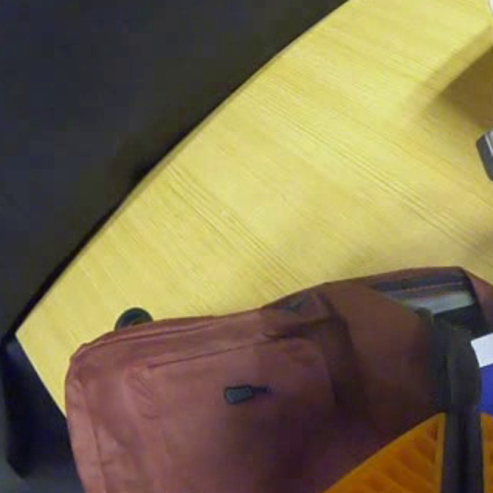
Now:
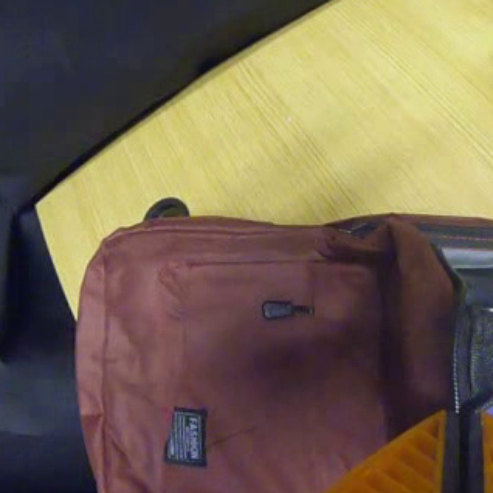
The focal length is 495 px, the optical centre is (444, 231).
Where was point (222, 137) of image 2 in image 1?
[167, 242]
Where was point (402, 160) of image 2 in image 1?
[336, 227]
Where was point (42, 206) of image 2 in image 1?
[21, 335]
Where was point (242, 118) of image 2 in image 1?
[182, 217]
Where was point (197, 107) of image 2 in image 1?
[139, 214]
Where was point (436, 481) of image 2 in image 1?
on the gripper
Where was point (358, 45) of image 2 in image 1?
[272, 125]
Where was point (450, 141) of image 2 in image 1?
[377, 200]
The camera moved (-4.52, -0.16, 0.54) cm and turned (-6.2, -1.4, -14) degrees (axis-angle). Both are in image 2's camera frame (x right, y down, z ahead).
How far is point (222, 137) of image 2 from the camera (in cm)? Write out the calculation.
Same point in image 1: (167, 242)
Lens distortion: too large to triangulate
Depth by eye ≈ 50.2 cm
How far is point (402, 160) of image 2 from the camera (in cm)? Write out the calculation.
Same point in image 1: (336, 227)
Lens distortion: too large to triangulate
Depth by eye ≈ 48.6 cm
